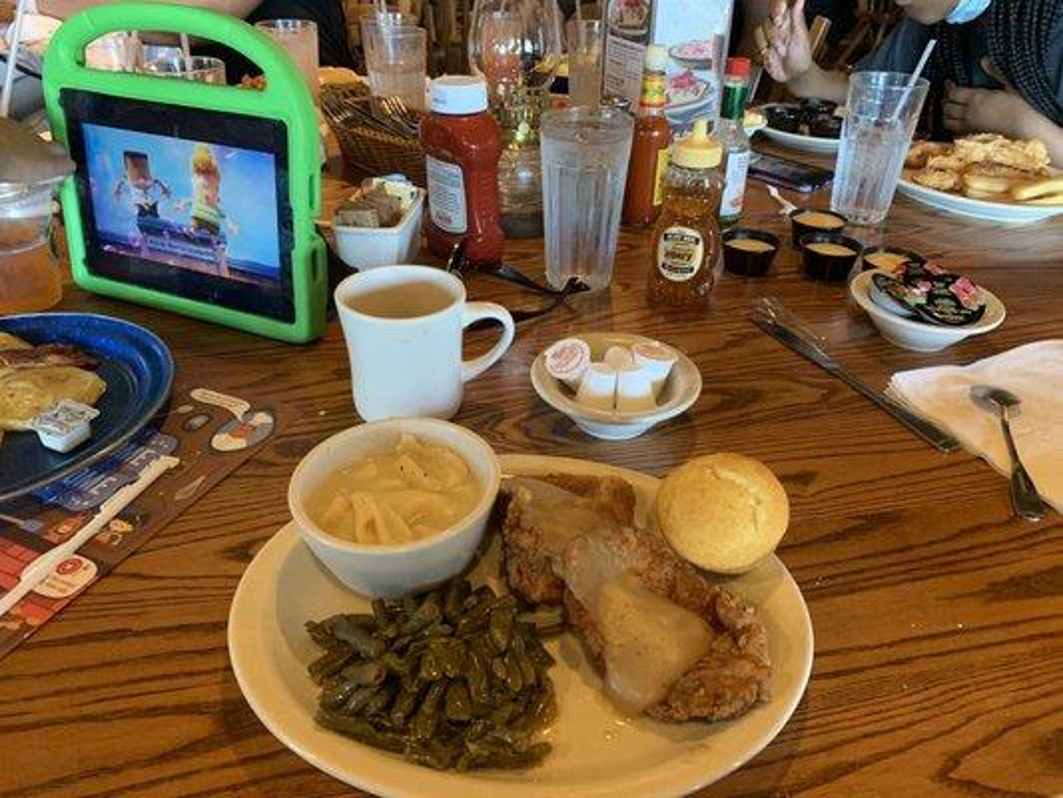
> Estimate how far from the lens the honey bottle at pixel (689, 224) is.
103.6 cm
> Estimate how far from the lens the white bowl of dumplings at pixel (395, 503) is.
73.2 cm
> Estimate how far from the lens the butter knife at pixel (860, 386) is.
94.9 cm
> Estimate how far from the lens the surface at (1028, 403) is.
91.9 cm
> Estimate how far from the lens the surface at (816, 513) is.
81.7 cm
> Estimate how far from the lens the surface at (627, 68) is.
123.9 cm
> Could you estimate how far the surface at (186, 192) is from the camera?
96.4 cm
